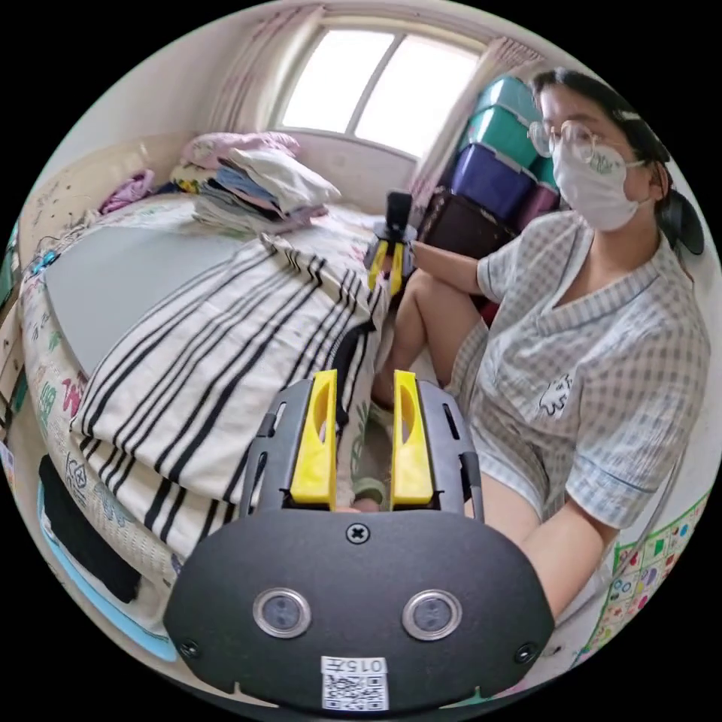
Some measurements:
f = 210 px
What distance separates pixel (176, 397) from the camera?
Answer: Roughly 0.200 m from the viewpoint.
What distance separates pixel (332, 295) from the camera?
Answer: Roughly 0.432 m from the viewpoint.
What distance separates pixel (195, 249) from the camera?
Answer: Roughly 0.409 m from the viewpoint.
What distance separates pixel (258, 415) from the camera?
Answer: Roughly 0.226 m from the viewpoint.
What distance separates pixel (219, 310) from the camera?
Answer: Roughly 0.313 m from the viewpoint.
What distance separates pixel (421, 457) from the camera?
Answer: Roughly 0.071 m from the viewpoint.
